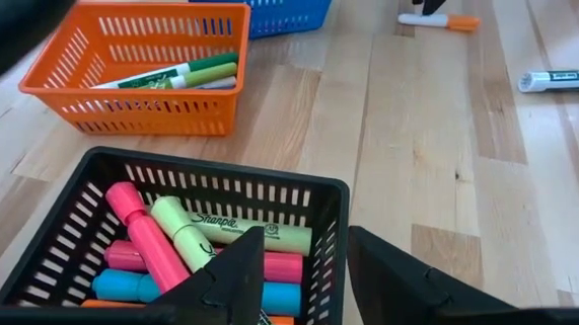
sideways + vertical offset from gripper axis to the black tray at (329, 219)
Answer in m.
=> right by 0.019 m / down by 0.027 m
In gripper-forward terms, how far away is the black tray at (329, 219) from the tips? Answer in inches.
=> 2.9 in
